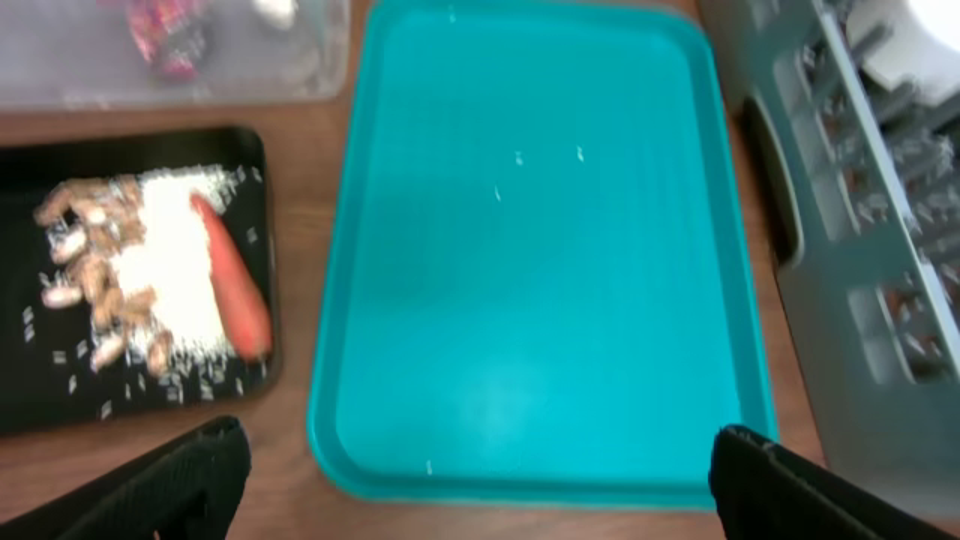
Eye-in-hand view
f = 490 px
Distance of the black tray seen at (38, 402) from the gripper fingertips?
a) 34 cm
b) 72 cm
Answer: a) 34 cm
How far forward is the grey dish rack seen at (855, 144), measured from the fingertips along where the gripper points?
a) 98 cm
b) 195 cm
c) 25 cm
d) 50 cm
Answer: c) 25 cm
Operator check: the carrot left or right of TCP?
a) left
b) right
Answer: a) left
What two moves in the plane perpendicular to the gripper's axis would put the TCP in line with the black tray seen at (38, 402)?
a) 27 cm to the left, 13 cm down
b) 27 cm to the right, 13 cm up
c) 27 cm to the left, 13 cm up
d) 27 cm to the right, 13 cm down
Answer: a) 27 cm to the left, 13 cm down
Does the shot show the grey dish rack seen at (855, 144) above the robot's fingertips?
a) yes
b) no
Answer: a) yes
